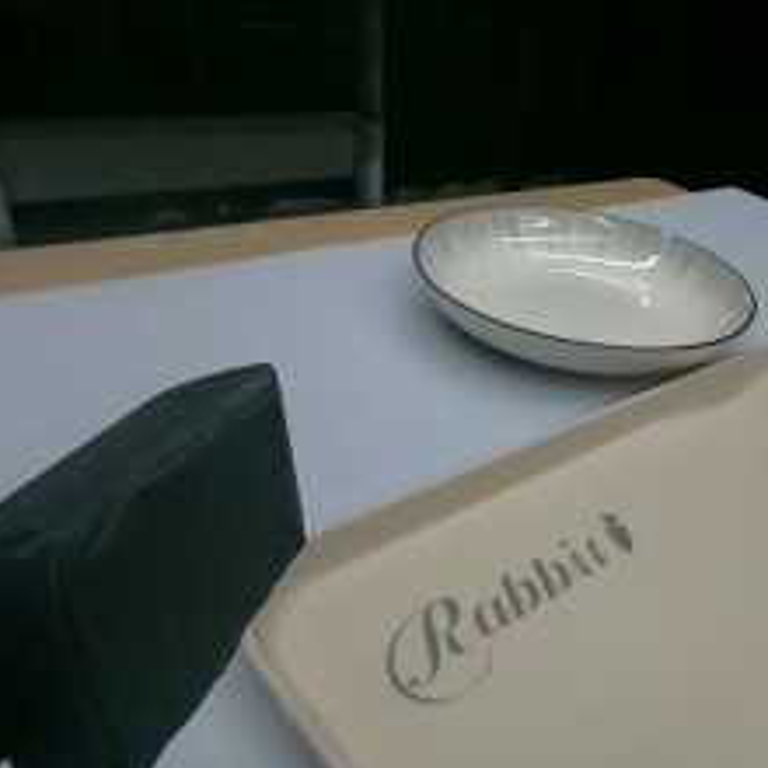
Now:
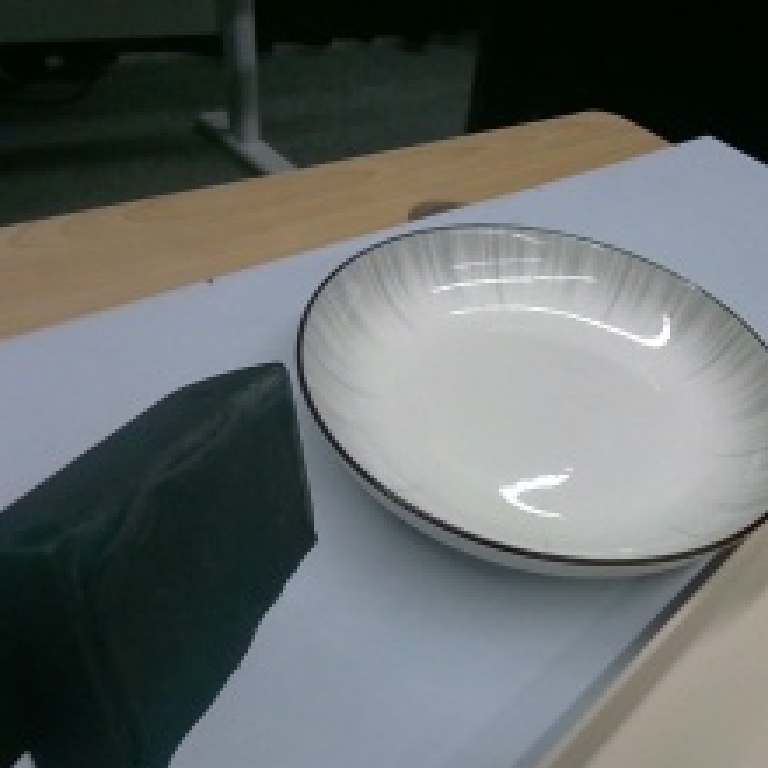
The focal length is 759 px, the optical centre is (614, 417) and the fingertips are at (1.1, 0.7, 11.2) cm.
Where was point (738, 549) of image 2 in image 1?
[700, 371]
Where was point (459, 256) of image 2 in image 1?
[519, 221]
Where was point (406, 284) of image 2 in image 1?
[485, 236]
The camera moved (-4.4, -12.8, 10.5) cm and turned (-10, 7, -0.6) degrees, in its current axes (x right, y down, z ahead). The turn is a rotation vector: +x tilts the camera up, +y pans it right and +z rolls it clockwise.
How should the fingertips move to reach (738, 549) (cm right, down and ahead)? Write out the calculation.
Match in image 1: (700, 371)
Lens distortion: small
With the camera's turn undone = (700, 371) rotated by (10, -7, 0.6) degrees = (609, 236)
Parallax in y = 236 - 549 = -313 px
Pixels from centre = 236 - 417 = -181 px
Depth = (focal length · move down - pixels from centre · move ahead) / parallax = (759 · (-12.8) - (-181) · 10.5) / (-313) = (-9715.2 - (-1900.5)) / (-313) = -7814.7 / (-313) = 25.0 cm
Right of the camera = (x - centre x) · depth / focal length = (738 - 614) · 25.0 / 759 = 4.1 cm
Down from the camera = (y - centre y) · depth / focal length = (549 - 417) · 25.0 / 759 = 4.3 cm
Offset = (right, down, depth) - fingertips = (4.1, 4.3, 25.0) - (1.1, 0.7, 11.2) = (3.0, 3.6, 13.8) cm
Between the fingers? no
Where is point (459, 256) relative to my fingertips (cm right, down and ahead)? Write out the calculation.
Match in image 1: (519, 221)
Lens distortion: small
With the camera's turn undone = (519, 221) rotated by (10, -7, 0.6) degrees = (416, 63)
Parallax in y = 63 - 256 = -193 px
Pixels from centre = 63 - 417 = -354 px
Depth = (focal length · move down - pixels from centre · move ahead) / parallax = (759 · (-12.8) - (-354) · 10.5) / (-193) = (-9715.2 - (-3717)) / (-193) = -5998.2 / (-193) = 31.1 cm
Right of the camera = (x - centre x) · depth / focal length = (459 - 614) · 31.1 / 759 = -6.4 cm
Down from the camera = (y - centre y) · depth / focal length = (256 - 417) · 31.1 / 759 = -6.6 cm
Offset = (right, down, depth) - fingertips = (-6.4, -6.6, 31.1) - (1.1, 0.7, 11.2) = (-7.5, -7.3, 19.9) cm
Between the fingers? no
